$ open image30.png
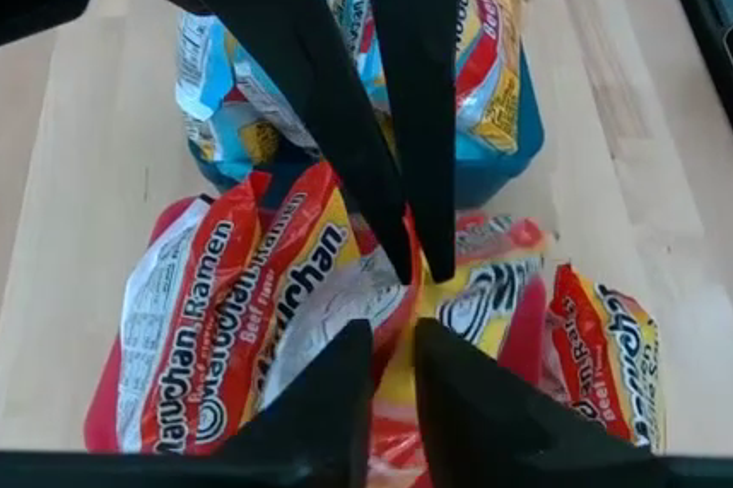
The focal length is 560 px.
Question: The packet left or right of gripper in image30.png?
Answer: right

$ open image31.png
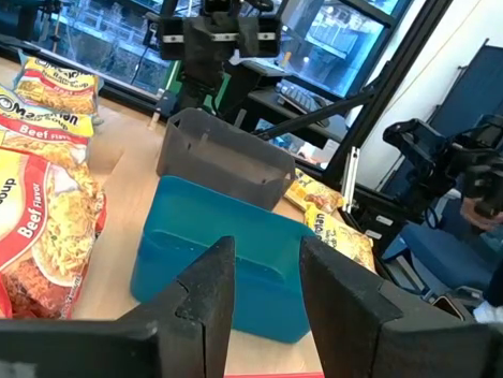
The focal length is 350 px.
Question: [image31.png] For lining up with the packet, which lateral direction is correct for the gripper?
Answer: left

